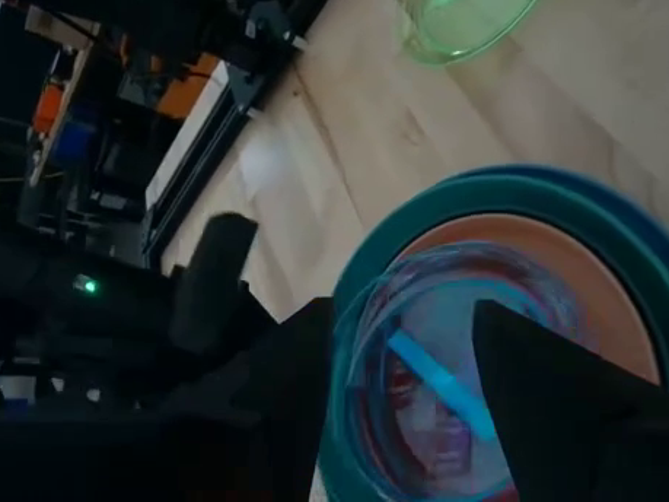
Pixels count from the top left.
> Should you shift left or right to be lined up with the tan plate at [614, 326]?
From what I can see, right.
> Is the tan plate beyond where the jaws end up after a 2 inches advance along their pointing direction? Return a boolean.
True
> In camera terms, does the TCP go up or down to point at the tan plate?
Move the hand down.
